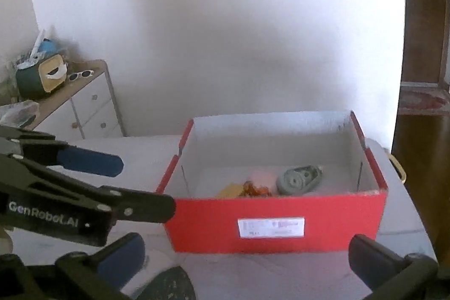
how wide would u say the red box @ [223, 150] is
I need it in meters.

0.278 meters.

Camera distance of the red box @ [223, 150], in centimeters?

56.2 centimeters.

